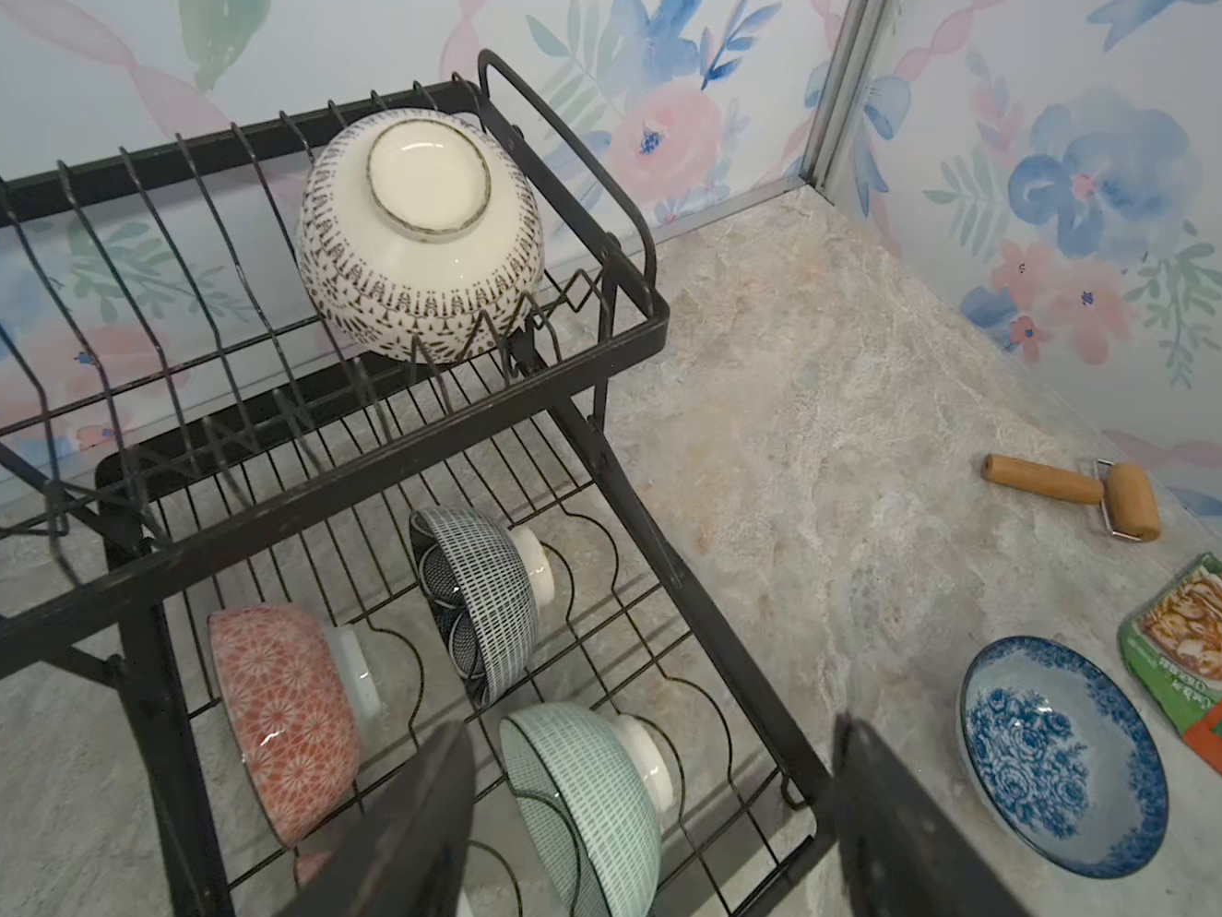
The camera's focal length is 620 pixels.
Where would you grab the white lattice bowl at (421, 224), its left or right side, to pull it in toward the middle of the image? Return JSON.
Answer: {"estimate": "right"}
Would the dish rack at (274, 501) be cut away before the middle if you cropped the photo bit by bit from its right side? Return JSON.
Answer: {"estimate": "no"}
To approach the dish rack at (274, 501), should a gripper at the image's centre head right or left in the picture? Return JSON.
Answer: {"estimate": "left"}
